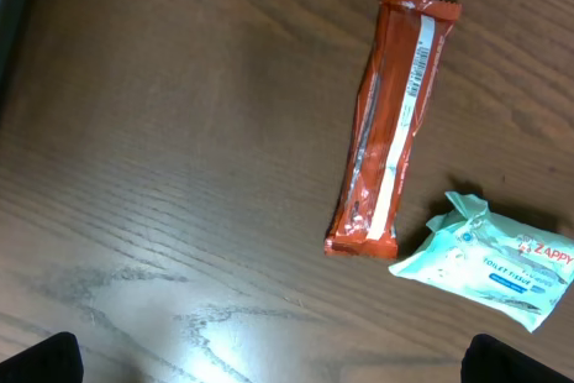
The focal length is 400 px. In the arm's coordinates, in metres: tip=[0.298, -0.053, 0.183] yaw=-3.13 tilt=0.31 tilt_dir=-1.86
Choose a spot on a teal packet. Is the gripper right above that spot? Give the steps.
Teal packet: at (491, 258)
Going straight down, the gripper lands at: (243, 218)
Error right in the picture ≈ 0.173 m
Error up in the picture ≈ -0.025 m
Picture right, in the arm's axes = (cos(yaw), sin(yaw)) = (cos(-3.13), sin(-3.13)) = (-1.000, -0.012)
Picture up, in the arm's axes = (-sin(yaw), cos(yaw)) = (0.012, -1.000)
Move = error right × picture right + error up × picture up = 0.173 × (-1.000, -0.012) + (-0.025) × (0.012, -1.000) = (-0.173, 0.023) m
New position = tip + move = (0.298, -0.053) + (-0.173, 0.023) = (0.125, -0.030) m
Length of the move = √((-0.173)² + 0.023²) = 0.175 m
Lined up (within 0.02 m)? 0.175 ≥ 0.02, so no
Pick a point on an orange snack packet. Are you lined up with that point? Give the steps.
Orange snack packet: at (417, 17)
Going straight down, the gripper lands at: (243, 218)
Error right in the picture ≈ 0.110 m
Error up in the picture ≈ 0.133 m
Picture right, in the arm's axes = (cos(yaw), sin(yaw)) = (cos(-3.13), sin(-3.13)) = (-1.000, -0.012)
Picture up, in the arm's axes = (-sin(yaw), cos(yaw)) = (0.012, -1.000)
Move = error right × picture right + error up × picture up = 0.110 × (-1.000, -0.012) + 0.133 × (0.012, -1.000) = (-0.108, -0.134) m
New position = tip + move = (0.298, -0.053) + (-0.108, -0.134) = (0.190, -0.187) m
Length of the move = √((-0.108)² + (-0.134)²) = 0.172 m
Lined up (within 0.02 m)? 0.172 ≥ 0.02, so no
